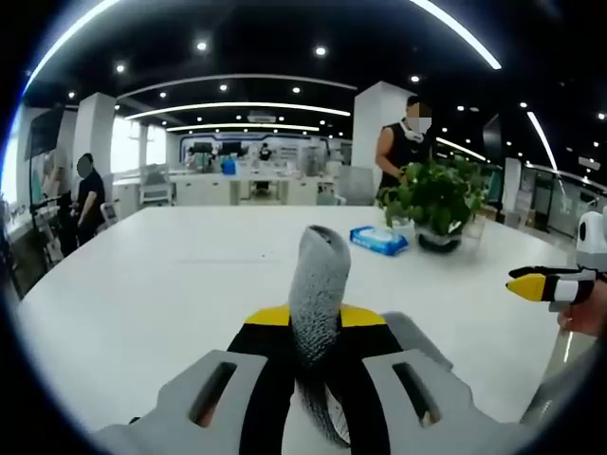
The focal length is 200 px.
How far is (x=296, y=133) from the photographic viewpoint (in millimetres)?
5409

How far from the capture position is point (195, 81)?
8.907 feet

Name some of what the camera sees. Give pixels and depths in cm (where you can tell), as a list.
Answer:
- towel (319, 275)
- person (403, 142): 136.2 cm

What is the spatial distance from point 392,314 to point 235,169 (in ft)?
10.294

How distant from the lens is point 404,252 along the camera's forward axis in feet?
1.859

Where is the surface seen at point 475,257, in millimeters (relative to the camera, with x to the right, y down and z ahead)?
(574, 131, 523)

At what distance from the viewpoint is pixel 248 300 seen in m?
0.333

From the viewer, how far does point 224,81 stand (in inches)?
116.38

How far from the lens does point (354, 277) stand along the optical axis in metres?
0.438

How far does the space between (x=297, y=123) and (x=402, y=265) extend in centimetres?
564.0

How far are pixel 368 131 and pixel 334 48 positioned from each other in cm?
155.6

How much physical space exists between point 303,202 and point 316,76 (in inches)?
93.57

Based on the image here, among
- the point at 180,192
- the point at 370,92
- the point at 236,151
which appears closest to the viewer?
the point at 180,192

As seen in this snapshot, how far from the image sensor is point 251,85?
328.0 cm

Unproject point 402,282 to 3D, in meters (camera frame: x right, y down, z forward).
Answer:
(0.211, 0.144, 0.419)

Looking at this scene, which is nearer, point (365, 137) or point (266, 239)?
point (266, 239)

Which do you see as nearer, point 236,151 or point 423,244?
point 423,244

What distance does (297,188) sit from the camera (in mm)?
2769
